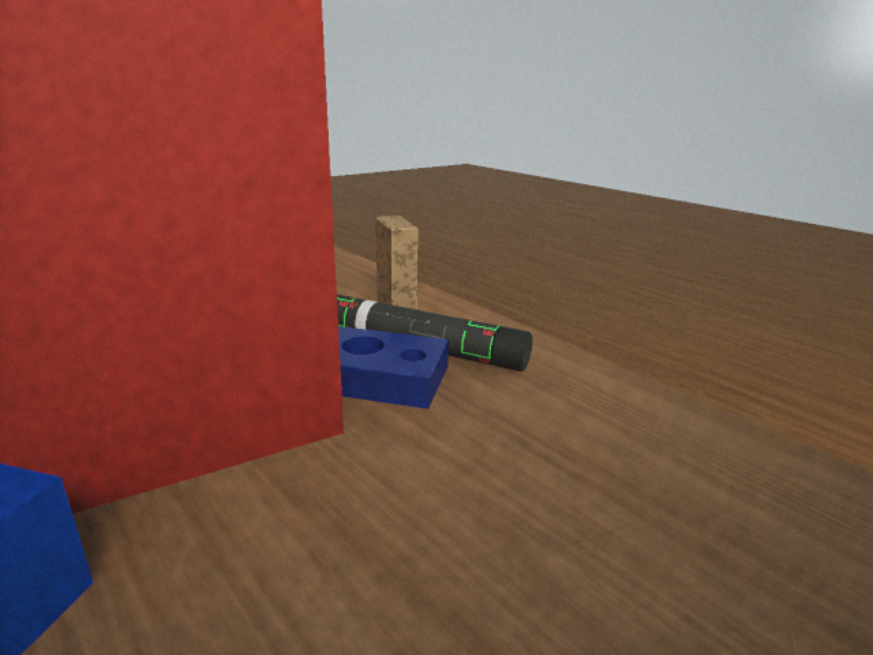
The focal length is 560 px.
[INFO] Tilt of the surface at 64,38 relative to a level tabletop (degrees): 90 deg
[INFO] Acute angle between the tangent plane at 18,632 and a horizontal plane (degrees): 90 deg
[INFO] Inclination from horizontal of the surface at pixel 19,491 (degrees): 0 deg
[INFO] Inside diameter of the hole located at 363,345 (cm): 2 centimetres
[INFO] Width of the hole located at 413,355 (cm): 1 centimetre
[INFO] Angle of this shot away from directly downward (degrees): 66 deg
